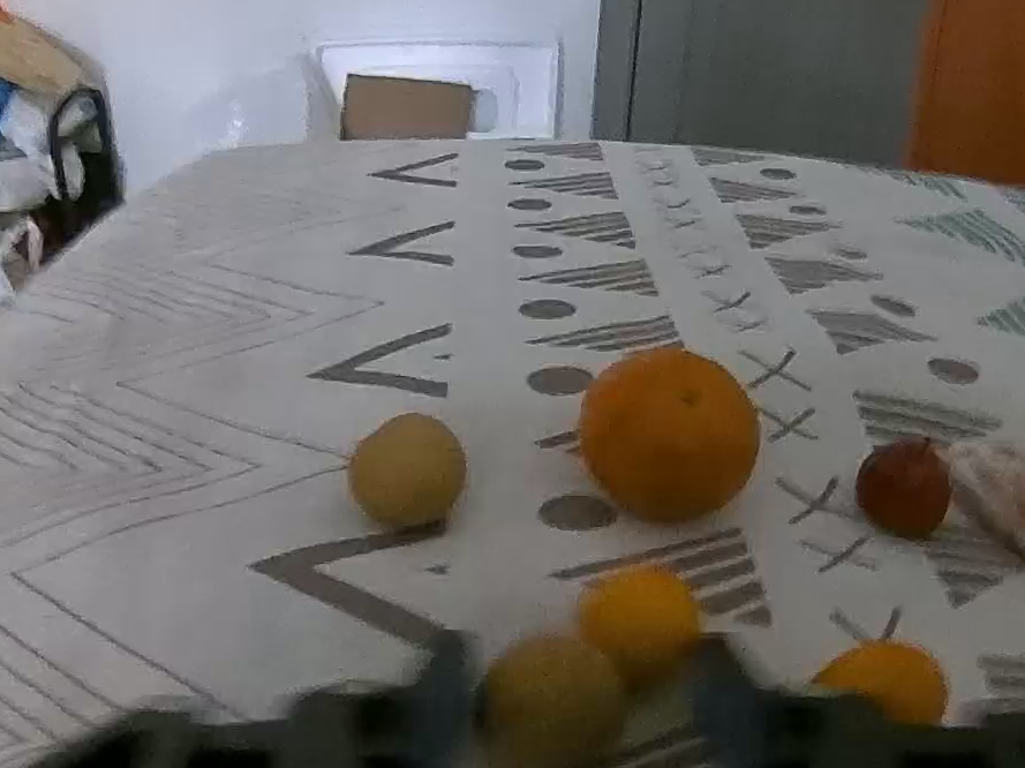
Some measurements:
(1) I'm curious how wide the yellow-green fruit at 409,467 is. Answer in millimeters. Leave out the unit.
Solution: 27
(2) Give me the direct distance from the yellow-green fruit at 409,467 to the small brown fruit at 902,488. Answer in millimeters. Leave out the unit.
Solution: 119
(3) Can you tell how far the small yellow fruit at 896,676 is from the camera in millimeters? Leave out the unit.
Solution: 153
